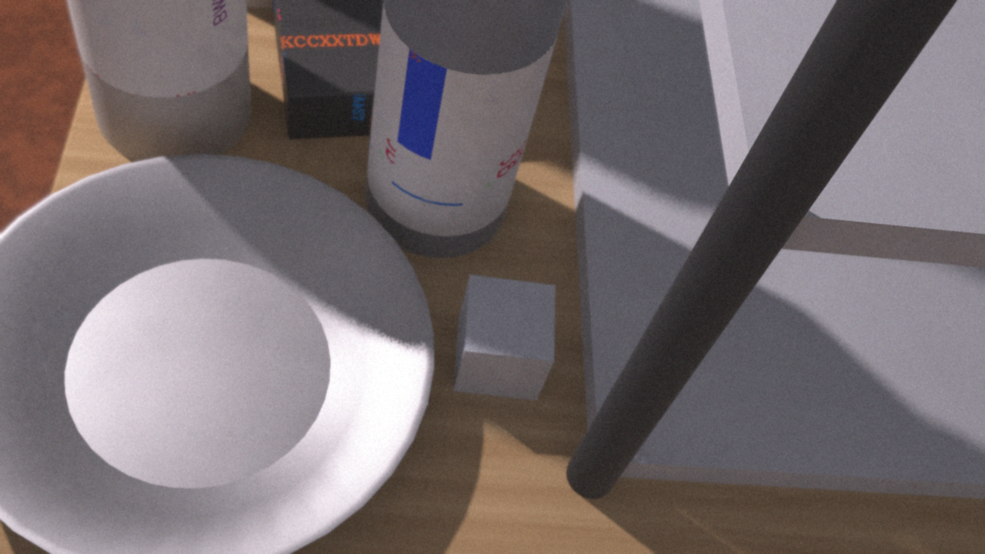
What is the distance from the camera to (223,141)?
40.0cm

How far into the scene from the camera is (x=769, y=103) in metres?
0.247

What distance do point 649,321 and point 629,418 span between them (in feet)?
0.279

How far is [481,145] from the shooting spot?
0.341 metres

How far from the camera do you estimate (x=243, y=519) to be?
1.041ft

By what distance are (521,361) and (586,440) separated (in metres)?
0.035

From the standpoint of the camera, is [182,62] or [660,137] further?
[660,137]

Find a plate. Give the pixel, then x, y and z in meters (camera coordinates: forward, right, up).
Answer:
[202,360], at (0.353, -0.099, -0.028)

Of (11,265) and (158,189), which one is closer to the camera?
(11,265)

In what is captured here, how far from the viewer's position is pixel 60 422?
331 mm

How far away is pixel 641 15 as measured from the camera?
0.468m

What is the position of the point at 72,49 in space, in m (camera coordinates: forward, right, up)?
(1.220, -0.495, 0.268)

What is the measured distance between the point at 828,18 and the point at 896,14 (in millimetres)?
16

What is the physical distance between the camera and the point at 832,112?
0.620 feet

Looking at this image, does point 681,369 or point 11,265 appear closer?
point 681,369

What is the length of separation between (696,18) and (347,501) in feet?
0.917

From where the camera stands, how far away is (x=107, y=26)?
33.9cm

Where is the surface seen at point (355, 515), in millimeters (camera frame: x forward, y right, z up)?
(337, -44, -78)
